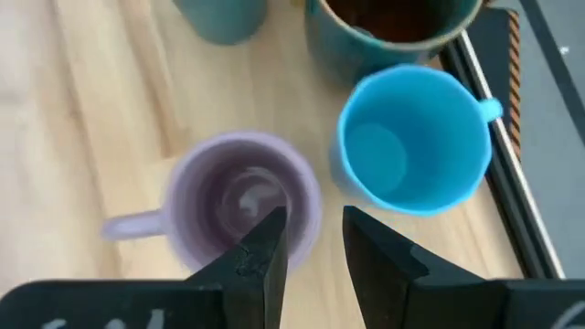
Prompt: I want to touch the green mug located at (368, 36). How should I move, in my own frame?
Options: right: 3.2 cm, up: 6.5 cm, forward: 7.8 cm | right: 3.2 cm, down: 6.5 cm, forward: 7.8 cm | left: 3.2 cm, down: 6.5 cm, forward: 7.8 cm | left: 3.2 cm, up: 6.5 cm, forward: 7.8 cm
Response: right: 3.2 cm, up: 6.5 cm, forward: 7.8 cm

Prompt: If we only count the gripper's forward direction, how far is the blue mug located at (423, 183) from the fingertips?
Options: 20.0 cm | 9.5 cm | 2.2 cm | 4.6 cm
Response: 9.5 cm

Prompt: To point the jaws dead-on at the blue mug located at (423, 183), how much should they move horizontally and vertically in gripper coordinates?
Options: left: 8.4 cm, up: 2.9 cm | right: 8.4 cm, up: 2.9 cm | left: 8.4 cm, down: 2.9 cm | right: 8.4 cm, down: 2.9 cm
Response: right: 8.4 cm, down: 2.9 cm

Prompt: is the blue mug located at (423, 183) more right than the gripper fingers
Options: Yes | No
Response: Yes

